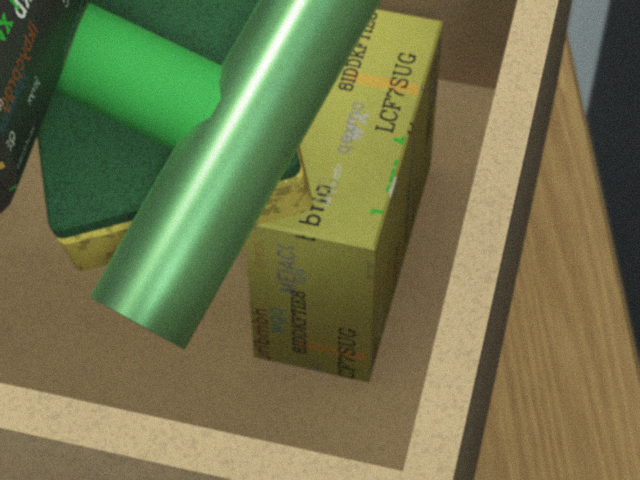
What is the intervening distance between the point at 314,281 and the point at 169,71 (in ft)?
0.267

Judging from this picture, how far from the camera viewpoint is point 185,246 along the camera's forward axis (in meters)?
0.366

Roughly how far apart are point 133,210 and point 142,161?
0.014m

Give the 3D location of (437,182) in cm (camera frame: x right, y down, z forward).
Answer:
(3.9, -1.9, 51.1)

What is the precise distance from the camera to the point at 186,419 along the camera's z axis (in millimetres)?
457

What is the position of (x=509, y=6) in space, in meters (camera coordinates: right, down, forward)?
(0.062, -0.077, 0.503)

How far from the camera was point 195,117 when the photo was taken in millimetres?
375

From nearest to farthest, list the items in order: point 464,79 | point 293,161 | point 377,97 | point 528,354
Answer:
point 293,161 → point 377,97 → point 528,354 → point 464,79

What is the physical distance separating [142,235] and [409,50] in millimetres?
121

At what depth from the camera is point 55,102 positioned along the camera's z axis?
41.4 centimetres

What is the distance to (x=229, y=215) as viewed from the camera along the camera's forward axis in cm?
37.0

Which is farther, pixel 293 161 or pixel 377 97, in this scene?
pixel 377 97

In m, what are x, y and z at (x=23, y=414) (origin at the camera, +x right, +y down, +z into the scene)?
(-0.052, 0.030, 0.267)

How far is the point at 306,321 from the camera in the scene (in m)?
0.446

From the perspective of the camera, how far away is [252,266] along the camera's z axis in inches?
16.94

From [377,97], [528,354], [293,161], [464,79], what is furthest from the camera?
[464,79]

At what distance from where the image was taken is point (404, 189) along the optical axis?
0.450 m

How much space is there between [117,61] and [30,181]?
14.0cm

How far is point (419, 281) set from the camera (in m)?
0.487

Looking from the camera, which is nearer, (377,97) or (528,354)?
(377,97)

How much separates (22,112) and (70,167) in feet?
0.166

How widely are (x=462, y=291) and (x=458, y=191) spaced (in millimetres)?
229
